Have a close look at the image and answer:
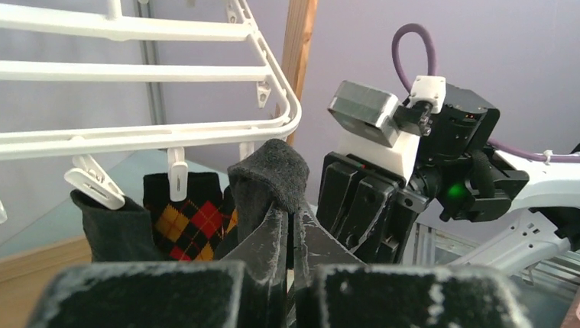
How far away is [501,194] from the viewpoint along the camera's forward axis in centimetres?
30.5

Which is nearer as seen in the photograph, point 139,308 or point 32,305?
point 139,308

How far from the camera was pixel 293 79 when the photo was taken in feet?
1.634

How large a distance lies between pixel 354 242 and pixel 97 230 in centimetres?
22.2

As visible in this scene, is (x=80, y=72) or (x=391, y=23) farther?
(x=391, y=23)

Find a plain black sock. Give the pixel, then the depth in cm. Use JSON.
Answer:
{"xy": [268, 168], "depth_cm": 13.8}

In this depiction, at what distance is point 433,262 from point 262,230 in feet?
2.466

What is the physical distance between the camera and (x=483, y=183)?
29.5cm

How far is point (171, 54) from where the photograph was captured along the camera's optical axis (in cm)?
84.4

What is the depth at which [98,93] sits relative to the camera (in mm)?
764

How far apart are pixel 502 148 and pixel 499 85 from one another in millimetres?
323

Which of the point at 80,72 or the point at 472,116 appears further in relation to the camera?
the point at 80,72

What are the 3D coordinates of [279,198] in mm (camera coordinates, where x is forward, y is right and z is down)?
(127, -4, 13)

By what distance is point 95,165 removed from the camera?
27.6 cm

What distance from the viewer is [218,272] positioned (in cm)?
3.4

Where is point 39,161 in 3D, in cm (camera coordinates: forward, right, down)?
(67.8, -51.5, -0.5)

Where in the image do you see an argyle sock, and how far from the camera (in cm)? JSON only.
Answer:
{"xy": [192, 224], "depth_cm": 34.7}

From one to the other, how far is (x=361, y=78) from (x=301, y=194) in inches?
23.96

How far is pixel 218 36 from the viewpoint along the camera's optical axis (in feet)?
1.320

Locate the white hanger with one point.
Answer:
(123, 138)
